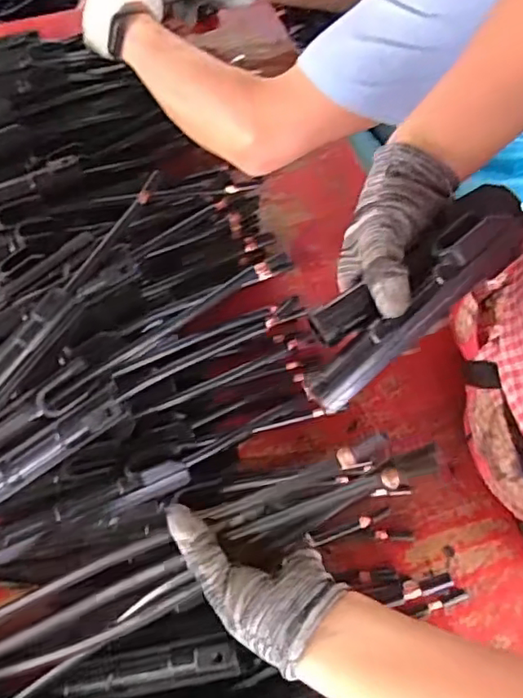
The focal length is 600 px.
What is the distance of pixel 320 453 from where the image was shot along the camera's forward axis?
0.599 m

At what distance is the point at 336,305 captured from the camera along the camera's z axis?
375 mm

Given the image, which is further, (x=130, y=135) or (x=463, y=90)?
(x=130, y=135)

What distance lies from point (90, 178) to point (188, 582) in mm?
445

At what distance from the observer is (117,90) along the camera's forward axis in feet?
2.378

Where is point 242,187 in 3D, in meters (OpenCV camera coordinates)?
(-0.020, -0.174, 0.645)

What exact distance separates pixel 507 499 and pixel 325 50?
419mm

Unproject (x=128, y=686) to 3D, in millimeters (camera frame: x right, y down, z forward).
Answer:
(-101, 256, 459)

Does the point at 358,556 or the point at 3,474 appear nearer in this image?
the point at 3,474

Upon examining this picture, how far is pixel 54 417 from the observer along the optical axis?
0.471m

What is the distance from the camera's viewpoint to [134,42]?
637mm

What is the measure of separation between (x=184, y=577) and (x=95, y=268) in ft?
0.861

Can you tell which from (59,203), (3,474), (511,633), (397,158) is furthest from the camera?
(59,203)

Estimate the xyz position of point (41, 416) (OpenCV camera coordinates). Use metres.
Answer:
(-0.173, 0.053, 0.474)

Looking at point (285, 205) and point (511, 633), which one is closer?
point (511, 633)

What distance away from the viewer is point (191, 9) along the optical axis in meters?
0.794

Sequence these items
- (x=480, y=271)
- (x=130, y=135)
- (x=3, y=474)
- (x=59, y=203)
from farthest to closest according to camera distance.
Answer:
1. (x=130, y=135)
2. (x=59, y=203)
3. (x=3, y=474)
4. (x=480, y=271)

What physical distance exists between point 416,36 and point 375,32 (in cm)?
3.5

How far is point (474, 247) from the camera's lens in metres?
0.352

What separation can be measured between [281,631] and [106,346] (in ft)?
0.923

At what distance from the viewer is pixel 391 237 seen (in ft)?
1.204

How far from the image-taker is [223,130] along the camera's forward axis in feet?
1.923
